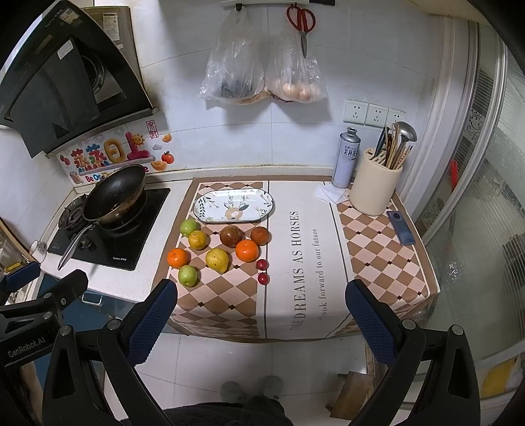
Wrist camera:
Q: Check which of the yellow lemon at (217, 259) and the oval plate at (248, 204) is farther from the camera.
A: The oval plate
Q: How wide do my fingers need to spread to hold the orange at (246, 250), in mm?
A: 65 millimeters
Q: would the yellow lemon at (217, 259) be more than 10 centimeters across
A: No
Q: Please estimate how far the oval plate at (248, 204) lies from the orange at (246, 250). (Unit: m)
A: 0.217 meters
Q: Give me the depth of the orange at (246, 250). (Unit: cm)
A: 55.1 centimeters
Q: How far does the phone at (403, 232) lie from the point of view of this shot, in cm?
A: 59.3 centimeters
